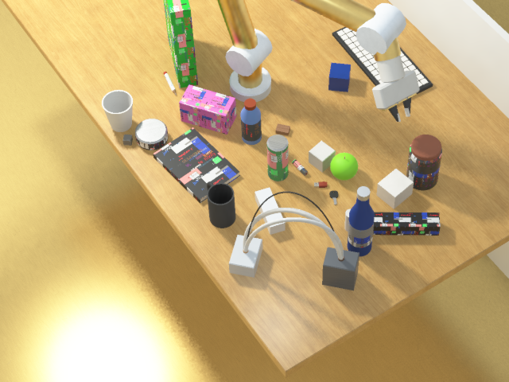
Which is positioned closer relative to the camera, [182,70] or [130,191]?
[182,70]

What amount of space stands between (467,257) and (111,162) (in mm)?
1412

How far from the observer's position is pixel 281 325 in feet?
9.47

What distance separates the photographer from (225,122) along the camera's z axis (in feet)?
10.45

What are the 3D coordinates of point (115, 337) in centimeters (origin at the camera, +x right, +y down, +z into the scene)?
(-40.7, 43.0, 359.0)

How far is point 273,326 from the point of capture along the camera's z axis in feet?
9.47

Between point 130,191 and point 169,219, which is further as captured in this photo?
point 130,191

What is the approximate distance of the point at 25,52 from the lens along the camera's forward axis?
167.71 inches

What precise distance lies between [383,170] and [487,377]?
0.75 m

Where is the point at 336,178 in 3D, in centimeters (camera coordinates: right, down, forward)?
(20.9, -3.2, 313.3)

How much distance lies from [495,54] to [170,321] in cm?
123.4

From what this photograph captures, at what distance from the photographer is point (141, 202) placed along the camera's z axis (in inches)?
152.43

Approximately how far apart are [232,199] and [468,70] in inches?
30.78

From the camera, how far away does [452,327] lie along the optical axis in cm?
357.9

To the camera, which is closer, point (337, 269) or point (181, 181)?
point (337, 269)

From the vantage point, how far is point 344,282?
291.6 centimetres

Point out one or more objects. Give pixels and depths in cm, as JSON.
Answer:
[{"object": "bottle", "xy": [361, 224], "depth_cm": 288.0}, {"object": "cube", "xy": [321, 156], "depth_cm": 311.5}]

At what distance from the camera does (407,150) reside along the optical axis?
318.0 centimetres
